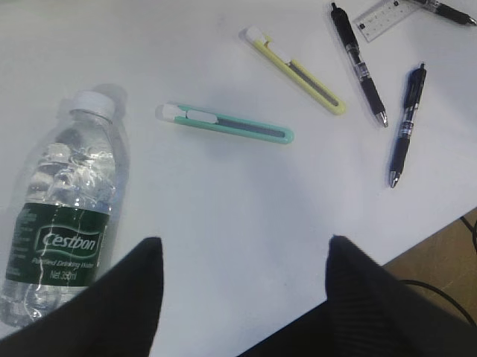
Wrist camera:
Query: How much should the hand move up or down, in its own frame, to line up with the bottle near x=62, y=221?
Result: down by 0.056 meters
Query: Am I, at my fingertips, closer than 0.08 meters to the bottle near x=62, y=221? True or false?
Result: false
